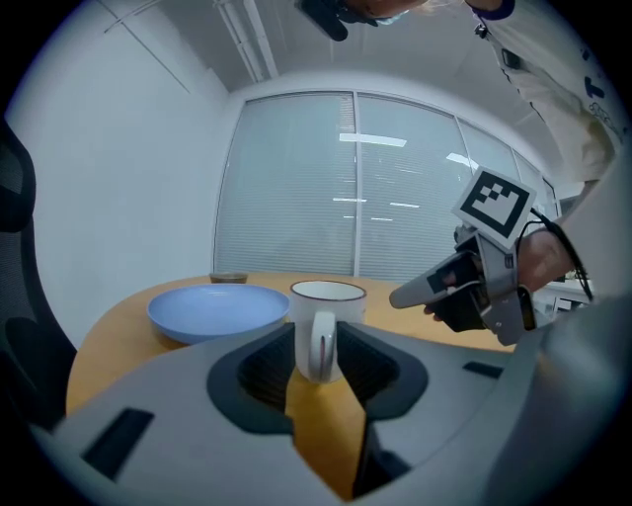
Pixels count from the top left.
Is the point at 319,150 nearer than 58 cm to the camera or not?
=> Nope
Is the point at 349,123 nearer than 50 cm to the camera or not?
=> Nope
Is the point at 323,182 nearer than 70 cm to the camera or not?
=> Nope
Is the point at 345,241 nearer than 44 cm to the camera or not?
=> Nope
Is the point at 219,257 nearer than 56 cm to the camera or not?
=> Nope
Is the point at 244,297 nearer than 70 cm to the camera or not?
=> Yep
